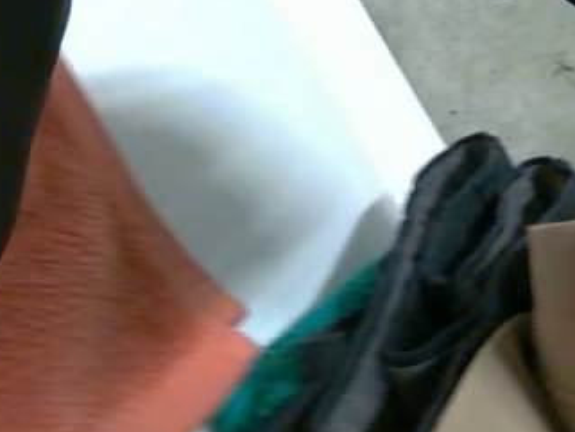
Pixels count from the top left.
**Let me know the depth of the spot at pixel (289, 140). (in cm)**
32.3

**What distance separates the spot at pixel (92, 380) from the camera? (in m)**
0.174

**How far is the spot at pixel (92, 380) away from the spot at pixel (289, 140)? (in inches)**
6.8

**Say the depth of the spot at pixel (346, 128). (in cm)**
38.8

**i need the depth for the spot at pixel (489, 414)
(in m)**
0.128

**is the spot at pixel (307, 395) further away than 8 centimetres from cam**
Yep.

